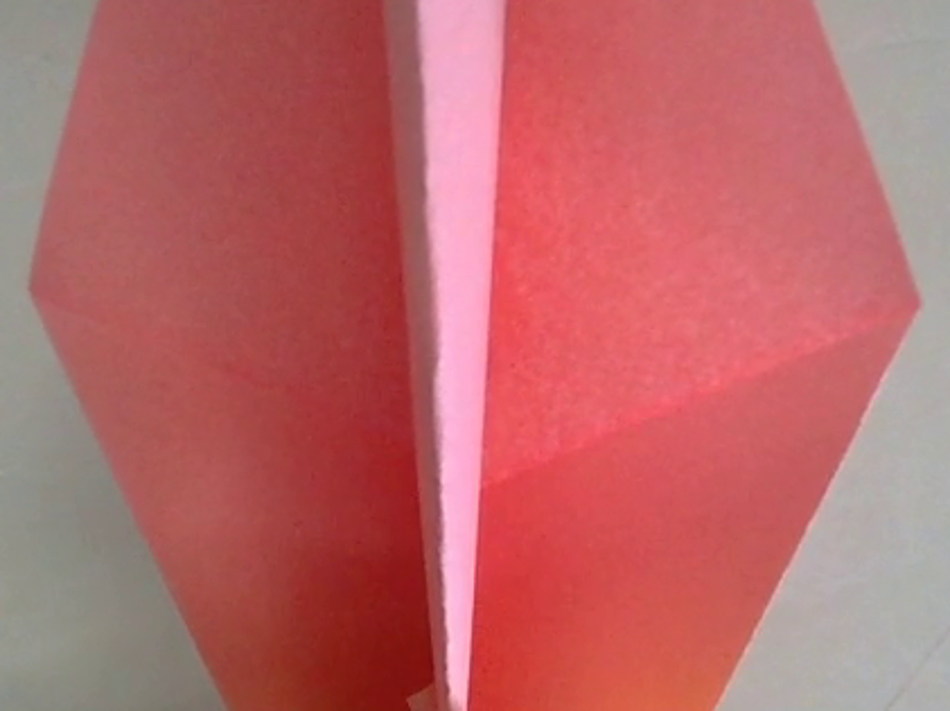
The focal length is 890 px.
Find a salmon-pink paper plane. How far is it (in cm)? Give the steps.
Position in the image: (585, 371)
Edge pixels: (68, 371), (883, 371)
Size in the image = 883 - 68 = 815 px
True size ~ 10.0 cm
Distance = focal length * true size / size in the image = 890 * 10.0 / 815 = 10.9 cm
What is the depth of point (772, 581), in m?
0.119
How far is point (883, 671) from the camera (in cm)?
12.5
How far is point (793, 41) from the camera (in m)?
0.103
